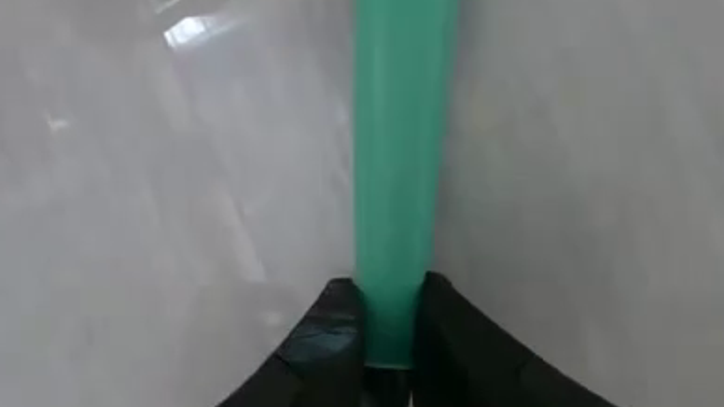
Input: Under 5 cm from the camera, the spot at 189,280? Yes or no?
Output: No
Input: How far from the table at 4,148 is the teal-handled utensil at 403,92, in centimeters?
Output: Straight line: 7.6 cm.
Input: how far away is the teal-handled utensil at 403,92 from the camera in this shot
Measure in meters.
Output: 0.090 m or so.
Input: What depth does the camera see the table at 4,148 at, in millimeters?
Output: Its depth is about 109 mm.
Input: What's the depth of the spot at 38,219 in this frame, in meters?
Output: Approximately 0.108 m.
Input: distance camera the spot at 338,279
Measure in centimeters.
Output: 10.2 cm from the camera.
